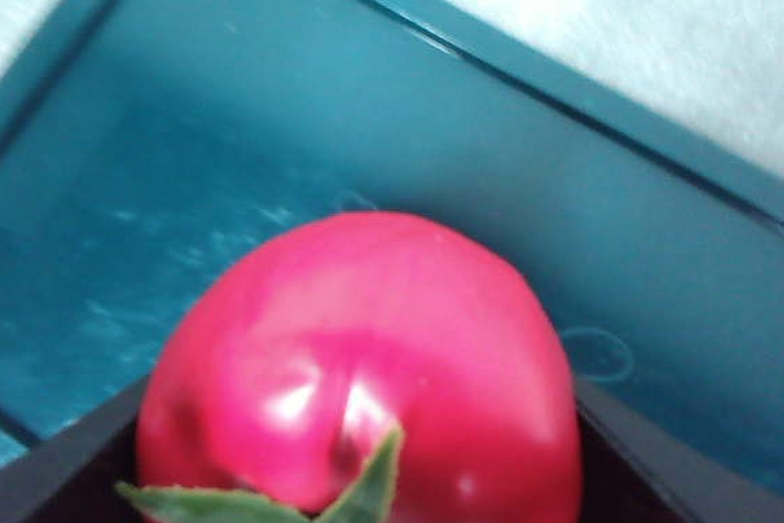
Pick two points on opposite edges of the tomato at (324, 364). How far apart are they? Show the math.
Physical size ≈ 5.6 cm
Endpoints: (183, 319), (578, 447)
Size in pixels = √((578 - 183)² + (447 - 319)²) = 415 px
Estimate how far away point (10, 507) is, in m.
0.074
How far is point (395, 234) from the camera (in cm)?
8.5
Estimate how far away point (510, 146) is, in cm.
16.4
